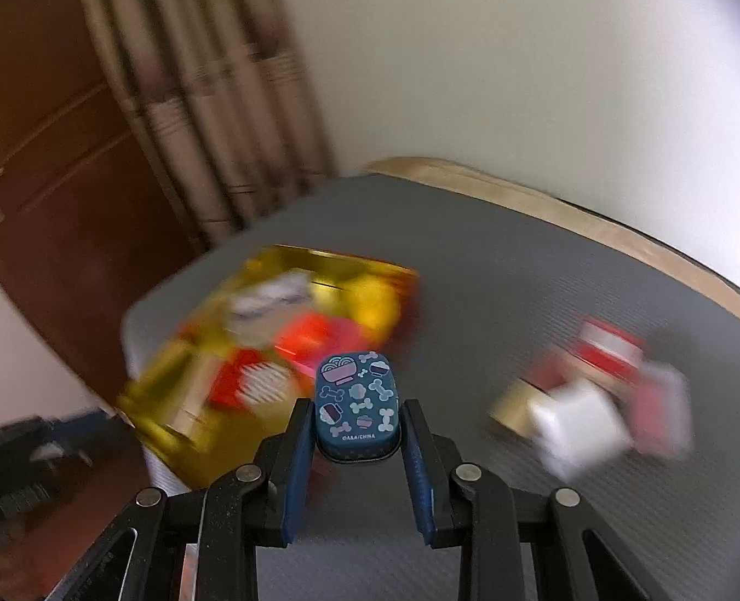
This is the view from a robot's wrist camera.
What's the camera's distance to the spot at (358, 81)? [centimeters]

59.9 cm.

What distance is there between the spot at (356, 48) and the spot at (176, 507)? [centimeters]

Somewhere around 74.1 cm.

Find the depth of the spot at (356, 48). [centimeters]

Roughly 54.1 cm.

